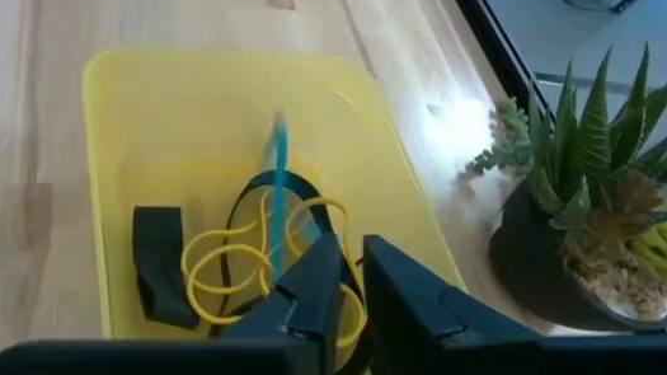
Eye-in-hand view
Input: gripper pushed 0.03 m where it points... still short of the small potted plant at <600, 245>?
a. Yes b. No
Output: a
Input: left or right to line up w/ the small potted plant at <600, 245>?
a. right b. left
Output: a
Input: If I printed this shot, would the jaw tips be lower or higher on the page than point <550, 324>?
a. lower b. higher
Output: b
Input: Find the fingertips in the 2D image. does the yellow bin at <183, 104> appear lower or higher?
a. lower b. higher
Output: b
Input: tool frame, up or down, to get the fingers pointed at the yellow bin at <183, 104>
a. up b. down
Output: a
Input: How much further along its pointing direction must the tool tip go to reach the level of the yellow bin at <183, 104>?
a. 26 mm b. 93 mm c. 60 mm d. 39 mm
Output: b
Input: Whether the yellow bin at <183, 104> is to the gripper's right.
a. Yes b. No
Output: b
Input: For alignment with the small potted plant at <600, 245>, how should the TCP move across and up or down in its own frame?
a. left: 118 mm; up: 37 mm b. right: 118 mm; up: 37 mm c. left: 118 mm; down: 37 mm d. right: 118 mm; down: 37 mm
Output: d
